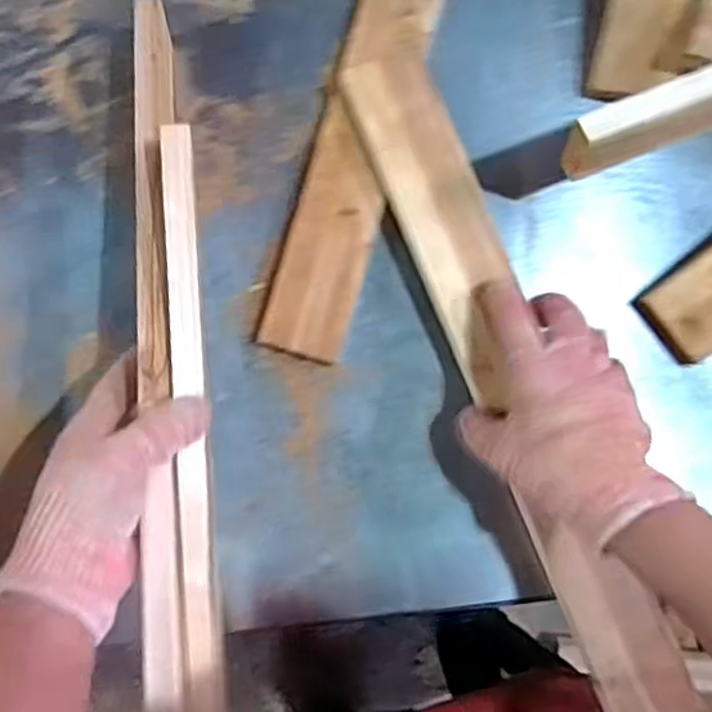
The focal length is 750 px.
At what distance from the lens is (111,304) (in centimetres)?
56.9

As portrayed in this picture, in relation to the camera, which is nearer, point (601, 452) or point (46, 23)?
point (601, 452)

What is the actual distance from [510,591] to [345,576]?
4.55 inches

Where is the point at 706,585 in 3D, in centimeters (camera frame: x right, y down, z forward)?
(18.2, 11.9, 41.9)

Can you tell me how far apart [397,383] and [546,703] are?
0.320 meters

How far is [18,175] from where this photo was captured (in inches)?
22.22

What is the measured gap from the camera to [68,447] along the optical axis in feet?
1.444

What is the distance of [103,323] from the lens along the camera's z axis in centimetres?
56.7

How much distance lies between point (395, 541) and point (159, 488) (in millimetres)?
187

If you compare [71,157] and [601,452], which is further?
[71,157]

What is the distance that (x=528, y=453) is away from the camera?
0.479 metres

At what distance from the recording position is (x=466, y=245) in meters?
0.541

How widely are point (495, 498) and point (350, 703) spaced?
0.725 m

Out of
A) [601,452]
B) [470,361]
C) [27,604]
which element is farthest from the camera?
[470,361]

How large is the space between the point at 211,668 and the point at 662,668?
1.005 feet

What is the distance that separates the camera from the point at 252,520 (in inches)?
21.85

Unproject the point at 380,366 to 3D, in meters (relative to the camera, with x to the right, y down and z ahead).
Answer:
(0.017, 0.007, 0.561)

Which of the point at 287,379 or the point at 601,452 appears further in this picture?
the point at 287,379

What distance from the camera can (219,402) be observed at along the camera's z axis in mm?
554

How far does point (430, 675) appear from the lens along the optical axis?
4.126 ft

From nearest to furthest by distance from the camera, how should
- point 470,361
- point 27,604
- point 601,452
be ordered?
1. point 27,604
2. point 601,452
3. point 470,361

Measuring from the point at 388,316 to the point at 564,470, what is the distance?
17.2 centimetres

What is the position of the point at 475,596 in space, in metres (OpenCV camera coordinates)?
(0.083, 0.167, 0.550)
